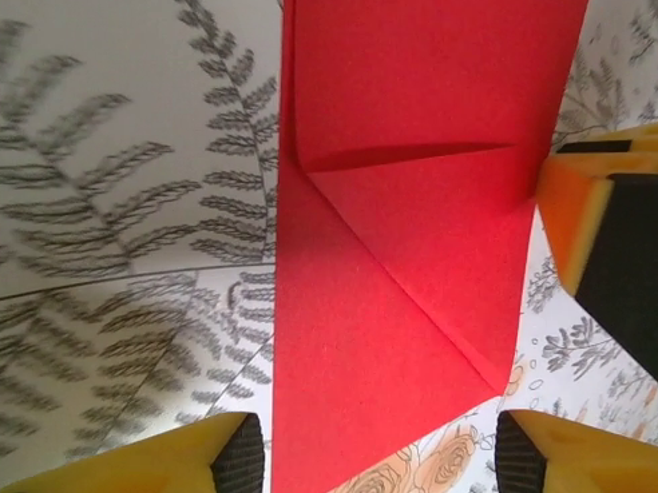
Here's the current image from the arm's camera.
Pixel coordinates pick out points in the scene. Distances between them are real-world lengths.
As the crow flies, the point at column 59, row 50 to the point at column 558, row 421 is 0.091 m.
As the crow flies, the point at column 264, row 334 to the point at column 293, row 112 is 0.046 m.
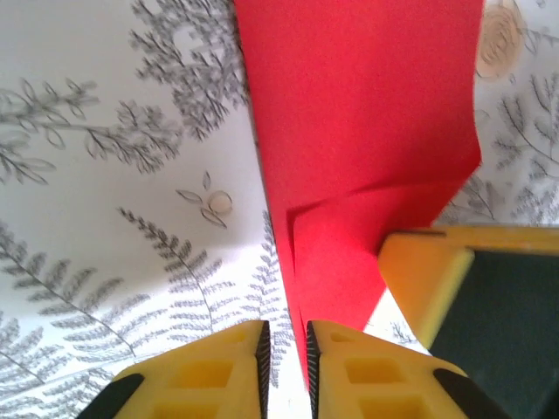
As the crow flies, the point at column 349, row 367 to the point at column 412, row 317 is 0.052 m.
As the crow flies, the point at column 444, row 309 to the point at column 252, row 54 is 0.094 m.
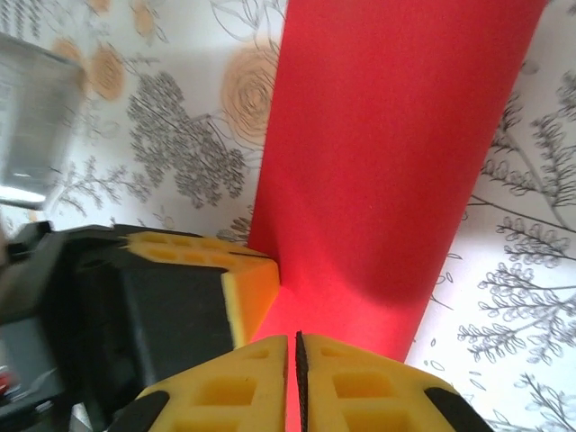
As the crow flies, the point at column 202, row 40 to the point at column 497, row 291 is 0.154 m.
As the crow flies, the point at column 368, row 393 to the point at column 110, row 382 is 0.094 m.
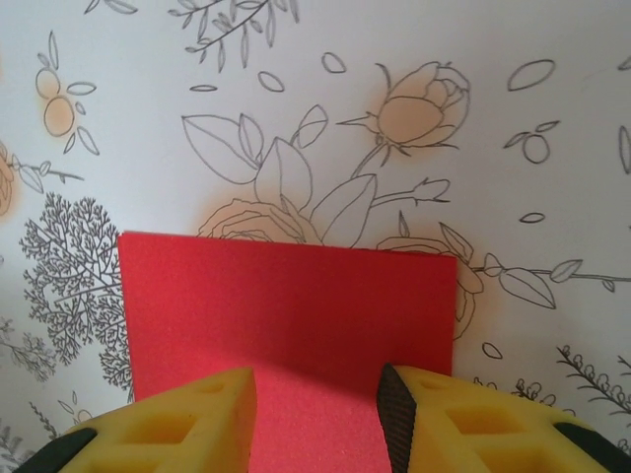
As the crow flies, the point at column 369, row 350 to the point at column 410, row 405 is 0.020 m.
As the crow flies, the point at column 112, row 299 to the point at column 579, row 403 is 0.127 m.
